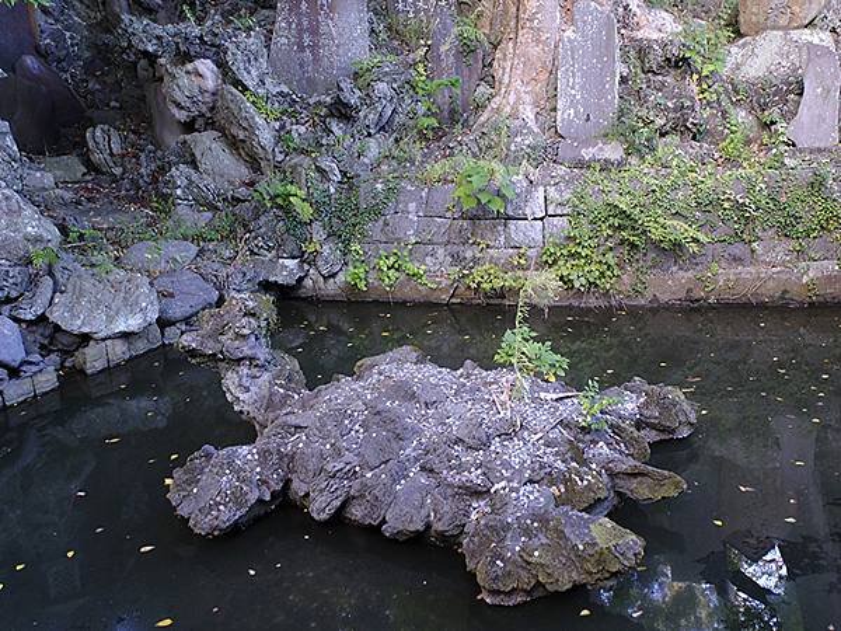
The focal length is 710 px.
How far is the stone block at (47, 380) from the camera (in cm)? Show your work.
Edges: (33, 386), (57, 373)
True size ≈ 27.0 cm
Apparent size = √((57 − 33)² + (386 − 373)²) = 27 px
Depth = focal length × true size / apparent size = 710 × 27.0 / 27 = 710.0 cm
